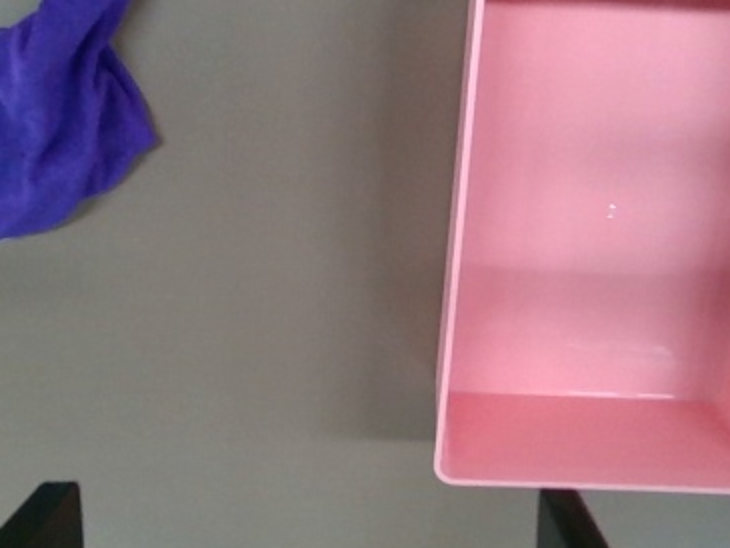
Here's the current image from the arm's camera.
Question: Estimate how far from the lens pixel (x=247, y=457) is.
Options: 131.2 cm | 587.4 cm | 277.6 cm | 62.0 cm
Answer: 62.0 cm

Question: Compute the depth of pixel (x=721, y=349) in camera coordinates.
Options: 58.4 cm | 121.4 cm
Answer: 58.4 cm

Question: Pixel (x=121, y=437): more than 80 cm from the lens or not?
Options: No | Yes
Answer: No

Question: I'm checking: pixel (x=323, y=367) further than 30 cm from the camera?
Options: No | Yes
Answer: Yes

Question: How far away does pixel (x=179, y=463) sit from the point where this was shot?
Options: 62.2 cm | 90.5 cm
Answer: 62.2 cm

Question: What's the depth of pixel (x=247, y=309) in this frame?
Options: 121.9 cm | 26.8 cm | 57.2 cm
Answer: 57.2 cm

